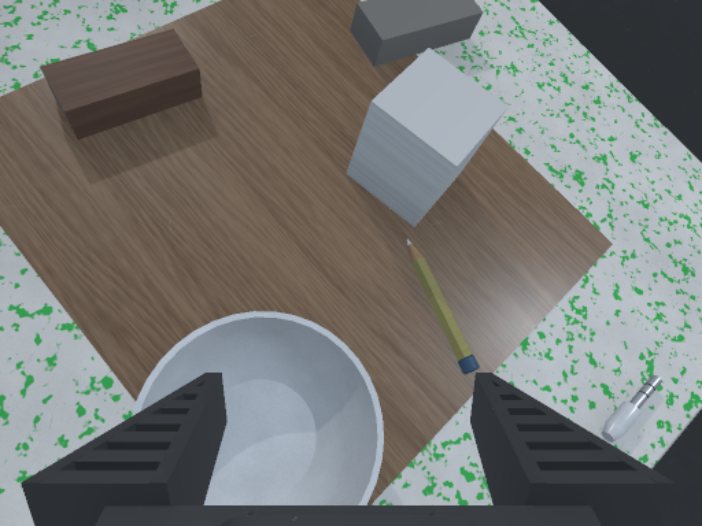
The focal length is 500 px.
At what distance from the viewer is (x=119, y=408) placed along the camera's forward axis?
24.9cm

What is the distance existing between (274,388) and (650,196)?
0.31 meters

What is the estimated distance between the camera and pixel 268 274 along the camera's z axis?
291mm

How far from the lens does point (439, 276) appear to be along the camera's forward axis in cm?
31.3

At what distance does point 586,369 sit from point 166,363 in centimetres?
24.4

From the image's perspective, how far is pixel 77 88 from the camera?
0.932 feet

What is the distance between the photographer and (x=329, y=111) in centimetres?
34.5

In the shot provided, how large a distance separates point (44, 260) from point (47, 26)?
0.547 feet

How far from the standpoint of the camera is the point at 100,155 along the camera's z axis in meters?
0.30

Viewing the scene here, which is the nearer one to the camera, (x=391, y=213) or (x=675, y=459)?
(x=391, y=213)

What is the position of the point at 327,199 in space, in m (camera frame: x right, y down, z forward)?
(-0.015, -0.040, 0.318)

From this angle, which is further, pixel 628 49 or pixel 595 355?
pixel 628 49

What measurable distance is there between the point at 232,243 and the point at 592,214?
25.1 cm

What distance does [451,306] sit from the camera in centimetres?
30.7

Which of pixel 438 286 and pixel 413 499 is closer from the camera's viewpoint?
pixel 413 499

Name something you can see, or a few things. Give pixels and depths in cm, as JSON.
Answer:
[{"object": "plug", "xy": [628, 411], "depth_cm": 29.2}, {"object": "bowl", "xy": [281, 411], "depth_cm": 25.9}, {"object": "pencil", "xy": [443, 311], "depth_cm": 29.4}, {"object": "block", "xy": [421, 134], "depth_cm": 26.3}]

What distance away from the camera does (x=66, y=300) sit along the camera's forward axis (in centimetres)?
26.3

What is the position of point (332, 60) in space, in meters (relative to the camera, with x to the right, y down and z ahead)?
(-0.013, -0.147, 0.364)
